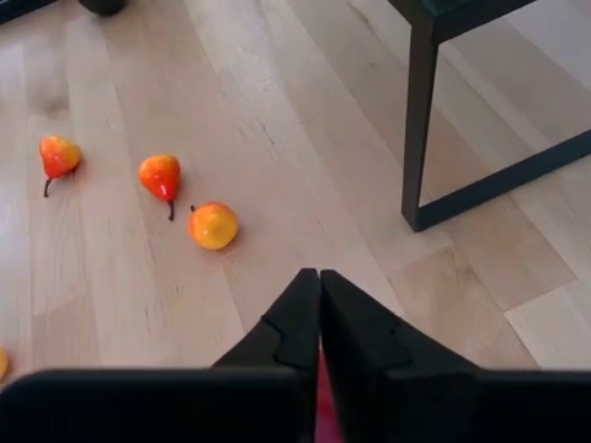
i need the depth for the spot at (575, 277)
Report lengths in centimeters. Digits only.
22.8

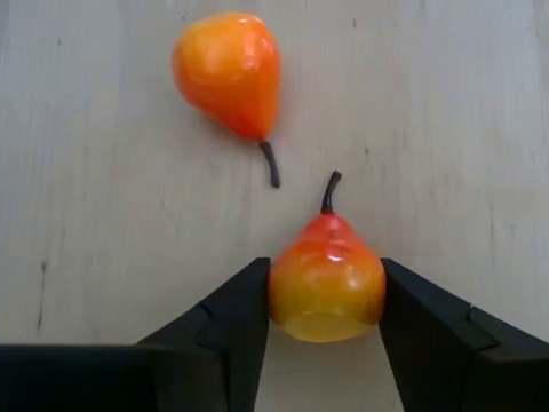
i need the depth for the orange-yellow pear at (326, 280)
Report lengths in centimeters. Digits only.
8.5

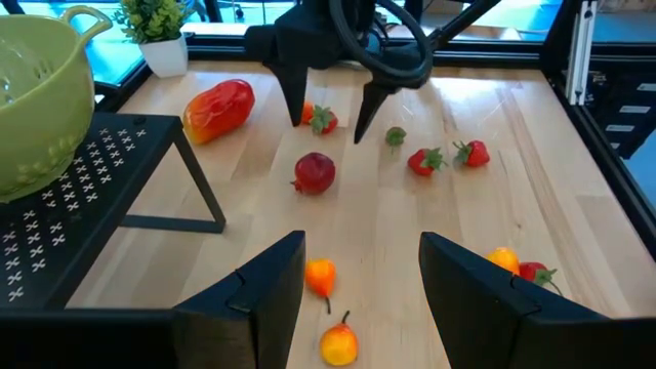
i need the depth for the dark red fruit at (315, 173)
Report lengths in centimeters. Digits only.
38.3

